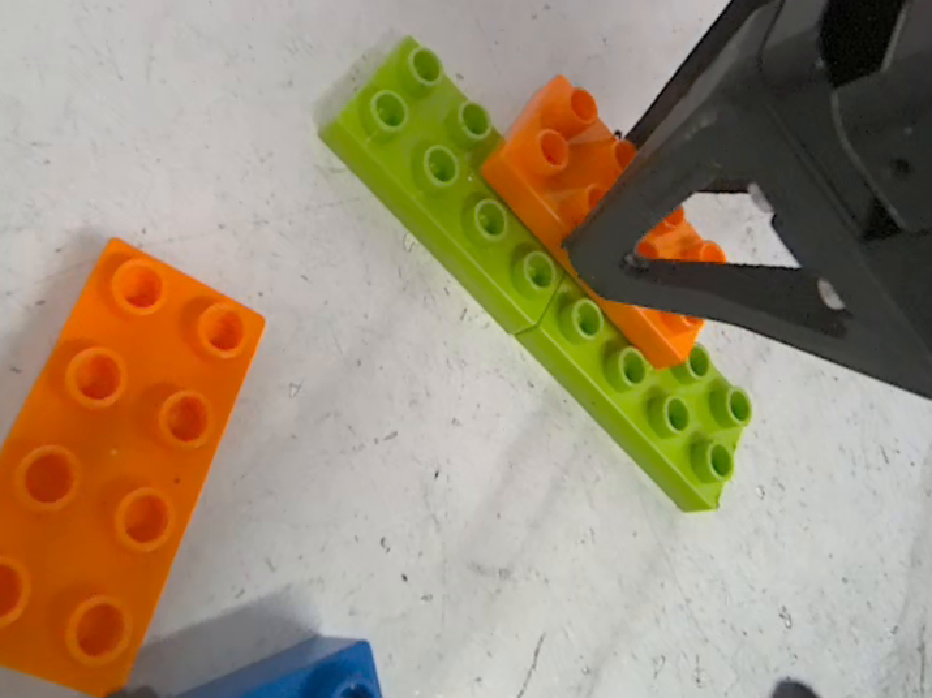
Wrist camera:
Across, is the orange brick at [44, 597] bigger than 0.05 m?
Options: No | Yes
No

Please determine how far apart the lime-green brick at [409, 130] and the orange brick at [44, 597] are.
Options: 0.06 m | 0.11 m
0.11 m

